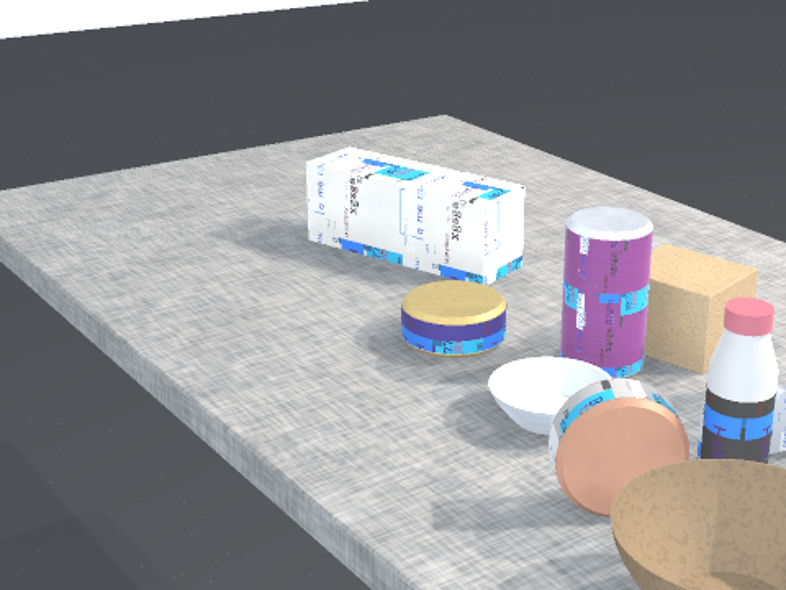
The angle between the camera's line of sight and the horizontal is 23 degrees.
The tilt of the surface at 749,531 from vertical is 37 degrees.
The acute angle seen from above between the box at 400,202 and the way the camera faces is 52 degrees.
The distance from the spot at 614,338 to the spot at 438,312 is 14 centimetres.
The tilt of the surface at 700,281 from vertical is 90 degrees.
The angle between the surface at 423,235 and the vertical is 0 degrees.
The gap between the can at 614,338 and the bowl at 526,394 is 2 centimetres.
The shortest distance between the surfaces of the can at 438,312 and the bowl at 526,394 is 7 centimetres.
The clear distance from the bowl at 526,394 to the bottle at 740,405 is 9 centimetres.
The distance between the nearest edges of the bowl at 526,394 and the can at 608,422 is 6 centimetres.
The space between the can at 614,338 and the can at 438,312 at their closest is 5 centimetres.
